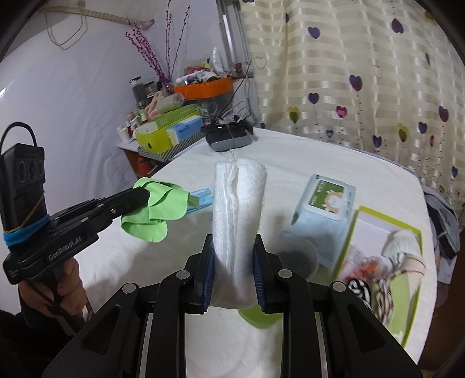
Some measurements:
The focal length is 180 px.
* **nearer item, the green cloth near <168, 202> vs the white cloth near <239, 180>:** the white cloth
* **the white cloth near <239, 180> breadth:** 2.6 centimetres
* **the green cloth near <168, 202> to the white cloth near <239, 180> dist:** 7.3 centimetres
